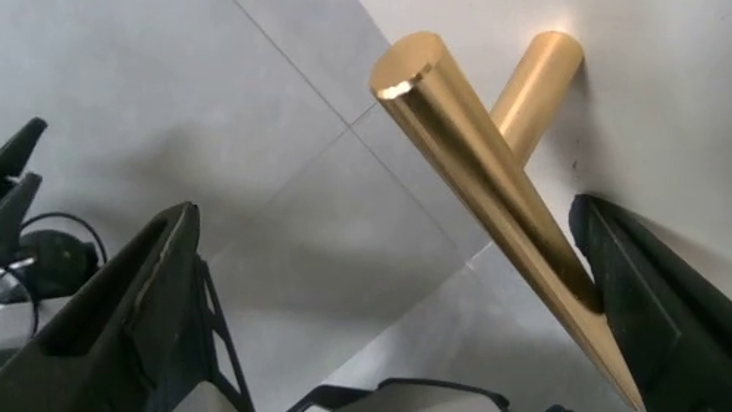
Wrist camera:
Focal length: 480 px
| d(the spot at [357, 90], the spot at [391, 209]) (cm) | 21 |
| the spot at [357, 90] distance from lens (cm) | 66 |
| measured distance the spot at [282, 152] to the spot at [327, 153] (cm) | 6 |
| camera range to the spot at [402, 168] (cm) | 74 |
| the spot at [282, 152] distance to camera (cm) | 68 |
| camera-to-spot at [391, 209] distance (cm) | 78 |
